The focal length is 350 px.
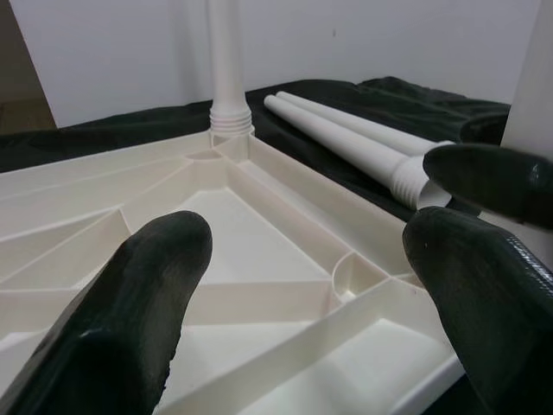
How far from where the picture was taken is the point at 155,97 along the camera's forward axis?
1.844 feet

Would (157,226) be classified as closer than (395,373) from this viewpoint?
Yes

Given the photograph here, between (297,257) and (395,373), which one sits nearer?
(395,373)

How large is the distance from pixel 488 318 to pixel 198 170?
0.318 metres

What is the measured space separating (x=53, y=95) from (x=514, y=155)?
1.835 ft

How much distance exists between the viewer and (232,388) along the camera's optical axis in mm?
156

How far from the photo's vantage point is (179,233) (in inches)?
3.38

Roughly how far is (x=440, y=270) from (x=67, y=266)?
237mm

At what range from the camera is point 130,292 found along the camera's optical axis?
61 millimetres

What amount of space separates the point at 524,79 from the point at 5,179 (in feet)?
1.243

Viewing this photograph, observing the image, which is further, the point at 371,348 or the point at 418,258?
the point at 371,348

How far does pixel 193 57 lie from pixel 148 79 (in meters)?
0.081

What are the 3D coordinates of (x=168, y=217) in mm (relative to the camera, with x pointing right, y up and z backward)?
(-29, -3, -92)

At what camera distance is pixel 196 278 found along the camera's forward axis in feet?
0.312

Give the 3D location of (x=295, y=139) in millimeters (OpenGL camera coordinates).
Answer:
(19, 86, -460)

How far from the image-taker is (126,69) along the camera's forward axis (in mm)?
526

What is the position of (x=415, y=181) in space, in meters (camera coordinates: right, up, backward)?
(0.124, 0.023, -0.324)

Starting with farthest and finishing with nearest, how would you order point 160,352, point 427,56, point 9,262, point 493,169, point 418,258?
1. point 427,56
2. point 9,262
3. point 493,169
4. point 418,258
5. point 160,352

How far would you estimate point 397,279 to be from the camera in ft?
0.676

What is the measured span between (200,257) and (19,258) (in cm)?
21.1

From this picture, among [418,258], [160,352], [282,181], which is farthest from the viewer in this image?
[282,181]

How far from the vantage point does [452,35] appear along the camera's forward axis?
0.851 meters

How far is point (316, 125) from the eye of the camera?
45.9 centimetres
